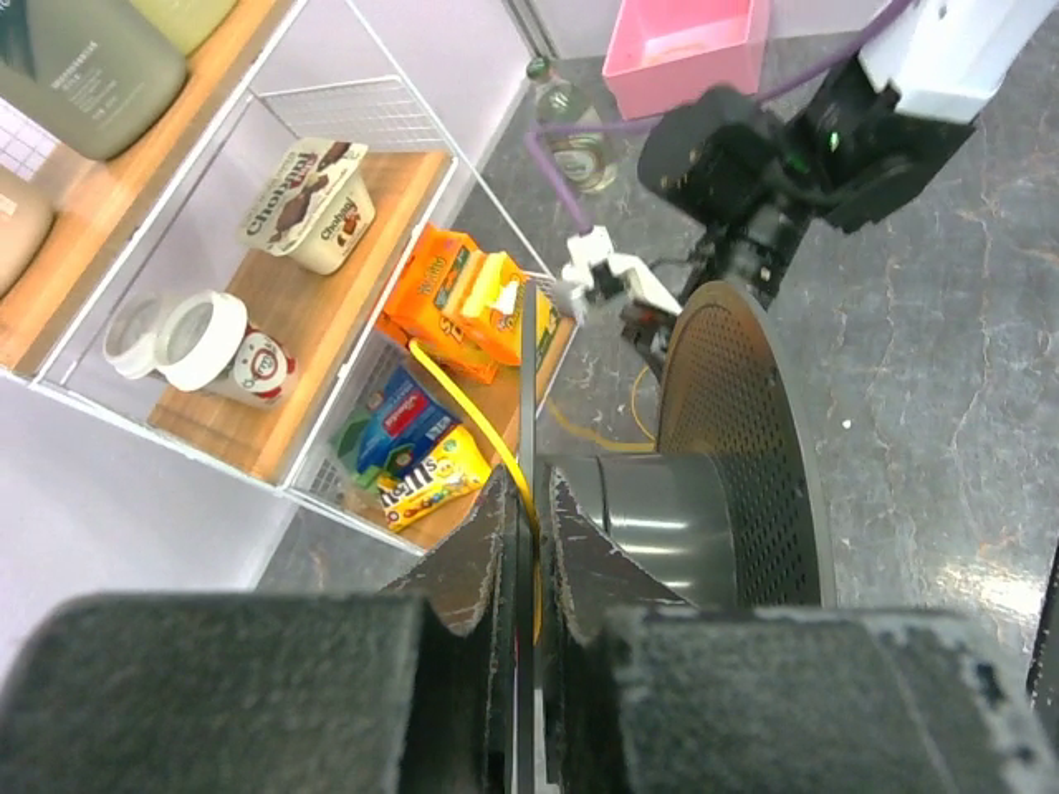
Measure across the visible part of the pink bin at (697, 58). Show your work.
Actual size ≈ 18.1 cm
Opposite edges: (606, 59), (761, 59)
Apparent size = 761 - 606 = 155 px
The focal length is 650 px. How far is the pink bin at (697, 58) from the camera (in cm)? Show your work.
Depth = focal length · actual size / apparent size = 650 · 18.1 / 155 = 75.9 cm
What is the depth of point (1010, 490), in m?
0.463
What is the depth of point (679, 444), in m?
0.246
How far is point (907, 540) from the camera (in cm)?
47.9
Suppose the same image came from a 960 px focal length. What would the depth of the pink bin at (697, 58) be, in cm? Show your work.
Depth = focal length · actual size / apparent size = 960 · 18.1 / 155 = 112.1 cm
